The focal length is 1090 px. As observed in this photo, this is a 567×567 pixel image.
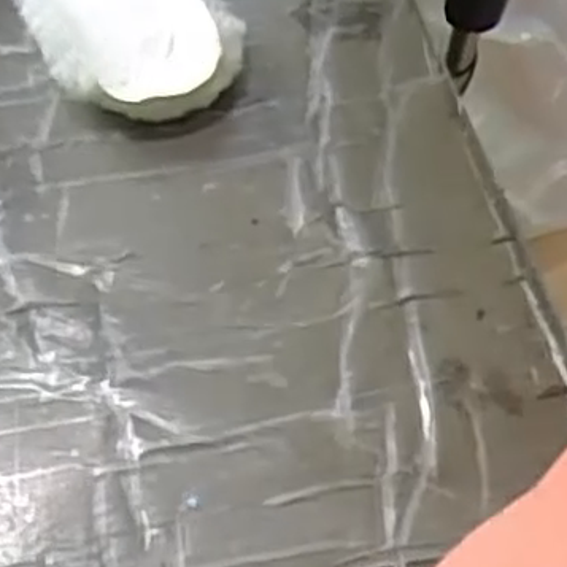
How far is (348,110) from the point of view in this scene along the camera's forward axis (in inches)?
19.45

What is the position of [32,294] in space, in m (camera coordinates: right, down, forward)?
(-0.100, 0.004, 0.433)

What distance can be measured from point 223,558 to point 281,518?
0.025 metres

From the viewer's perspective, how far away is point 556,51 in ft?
4.463

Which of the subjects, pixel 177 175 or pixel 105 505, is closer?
pixel 105 505

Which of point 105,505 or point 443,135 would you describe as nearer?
point 105,505

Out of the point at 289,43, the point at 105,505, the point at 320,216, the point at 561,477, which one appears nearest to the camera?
the point at 561,477

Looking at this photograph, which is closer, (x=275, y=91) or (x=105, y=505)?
(x=105, y=505)

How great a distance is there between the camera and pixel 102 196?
457 mm

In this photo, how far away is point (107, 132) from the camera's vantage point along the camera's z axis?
0.477m

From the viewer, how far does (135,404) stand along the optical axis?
0.413 m

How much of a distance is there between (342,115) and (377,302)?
0.324 ft

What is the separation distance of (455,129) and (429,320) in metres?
0.103

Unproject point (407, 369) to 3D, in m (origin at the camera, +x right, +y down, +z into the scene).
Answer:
(0.048, 0.033, 0.429)

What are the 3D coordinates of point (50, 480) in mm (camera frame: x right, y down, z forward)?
(-84, 71, 396)

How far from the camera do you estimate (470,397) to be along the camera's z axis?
0.426 metres

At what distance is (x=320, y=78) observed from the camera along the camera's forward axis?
0.504 metres

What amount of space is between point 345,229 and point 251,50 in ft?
0.349

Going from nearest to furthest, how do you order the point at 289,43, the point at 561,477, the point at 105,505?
the point at 561,477, the point at 105,505, the point at 289,43

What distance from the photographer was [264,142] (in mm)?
482

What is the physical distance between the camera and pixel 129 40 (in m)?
0.487

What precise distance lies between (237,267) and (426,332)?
0.263 feet

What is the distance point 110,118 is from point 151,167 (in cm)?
3.1
